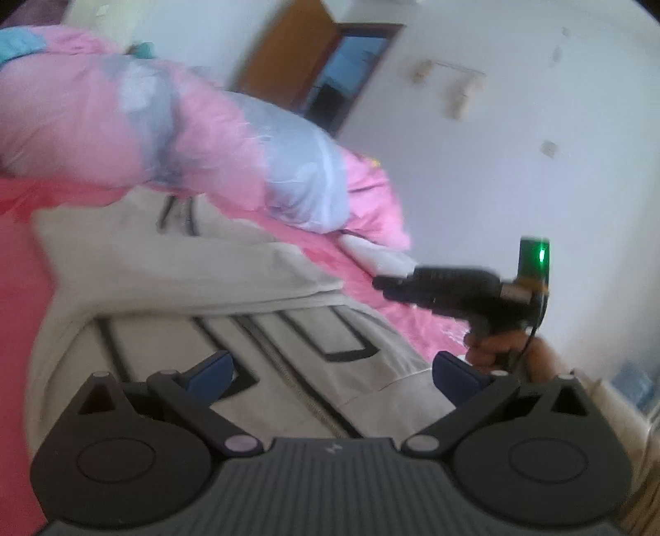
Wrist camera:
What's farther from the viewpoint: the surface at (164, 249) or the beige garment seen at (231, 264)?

the beige garment seen at (231, 264)

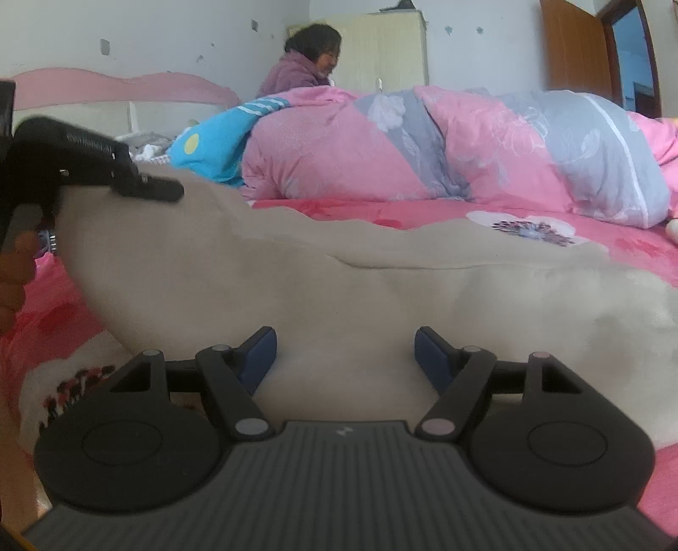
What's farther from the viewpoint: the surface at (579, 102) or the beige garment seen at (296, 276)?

the surface at (579, 102)

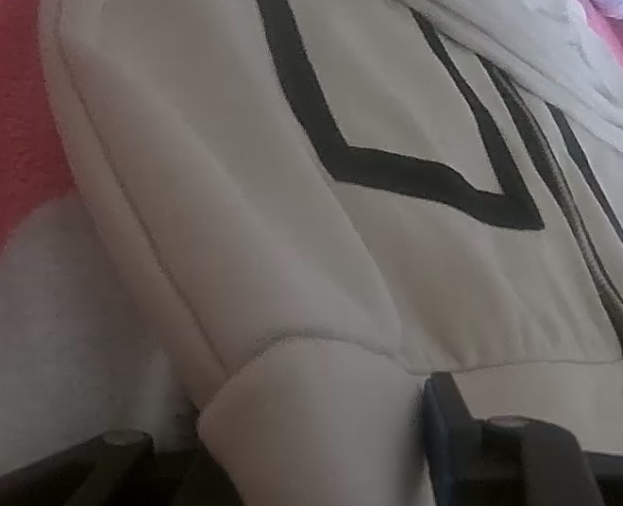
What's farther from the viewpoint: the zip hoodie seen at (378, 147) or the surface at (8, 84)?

the zip hoodie seen at (378, 147)

